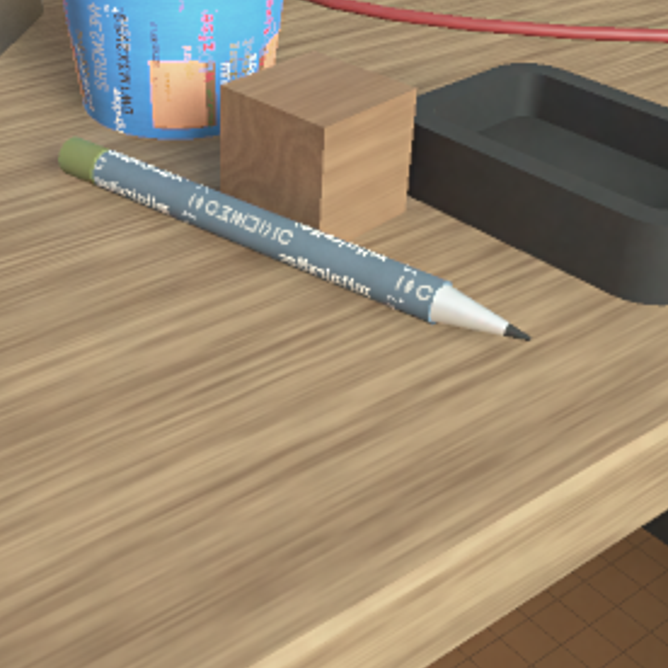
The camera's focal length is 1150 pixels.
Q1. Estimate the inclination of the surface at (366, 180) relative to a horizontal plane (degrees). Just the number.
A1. 90

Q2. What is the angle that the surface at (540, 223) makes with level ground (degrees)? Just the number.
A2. 90

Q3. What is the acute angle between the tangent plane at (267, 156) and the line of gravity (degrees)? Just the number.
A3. 0

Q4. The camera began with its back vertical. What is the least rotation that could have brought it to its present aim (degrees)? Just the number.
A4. 34

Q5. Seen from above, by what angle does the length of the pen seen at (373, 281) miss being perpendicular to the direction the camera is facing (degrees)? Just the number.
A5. 35

